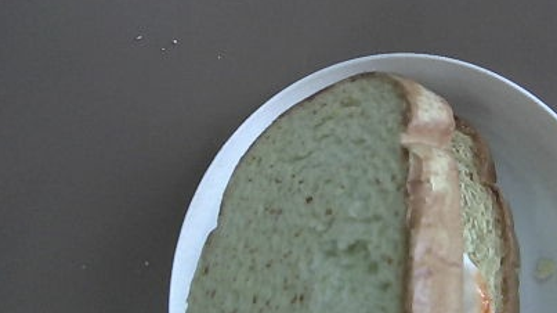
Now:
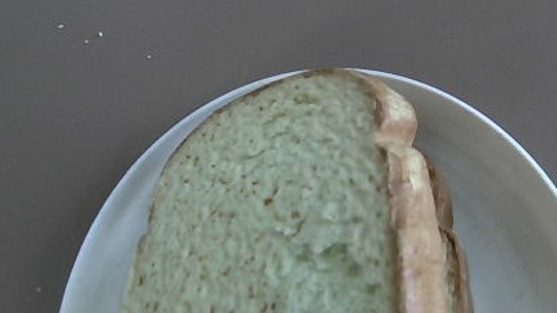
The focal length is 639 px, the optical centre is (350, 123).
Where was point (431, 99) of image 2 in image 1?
[469, 73]
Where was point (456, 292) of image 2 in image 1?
[503, 235]
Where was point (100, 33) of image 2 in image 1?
[174, 41]
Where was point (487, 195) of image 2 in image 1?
[524, 153]
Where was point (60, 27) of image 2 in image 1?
[139, 37]
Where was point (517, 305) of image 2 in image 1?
out of view
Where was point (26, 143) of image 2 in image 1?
[122, 141]
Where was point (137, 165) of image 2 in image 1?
[223, 151]
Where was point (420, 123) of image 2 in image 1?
[462, 96]
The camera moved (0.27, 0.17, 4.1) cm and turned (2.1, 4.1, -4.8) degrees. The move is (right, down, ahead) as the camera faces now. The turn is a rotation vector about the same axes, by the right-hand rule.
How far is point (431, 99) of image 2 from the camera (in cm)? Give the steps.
Same point in image 1: (469, 73)
Lens distortion: small
With the camera's turn undone = (469, 73) rotated by (-2.1, -4.1, 4.8) degrees = (425, 105)
Shift in x = 425 - 431 = -6 px, too small to triangulate
Estimated depth ≈ 23.0 cm
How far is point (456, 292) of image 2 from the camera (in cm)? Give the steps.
Same point in image 1: (503, 235)
Lens distortion: small
With the camera's turn undone = (503, 235) rotated by (-2.1, -4.1, 4.8) degrees = (446, 268)
Shift in y = 268 - 292 = -24 px
Pixels from centre = 268 - 123 = 145 px
Depth = (focal length × move down - pixels from centre × move ahead) / shift = (639 × 0.17 - 145 × 4.1) / (-24) = (108.63 - 594.5) / (-24) = -485.87 / (-24) = 20.2 cm
